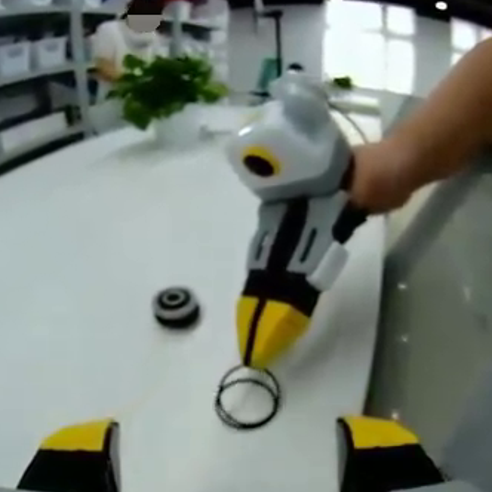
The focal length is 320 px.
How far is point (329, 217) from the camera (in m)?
0.196
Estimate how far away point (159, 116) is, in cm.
81.0
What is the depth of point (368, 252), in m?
0.363
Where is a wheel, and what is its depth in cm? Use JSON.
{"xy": [175, 307], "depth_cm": 27.2}
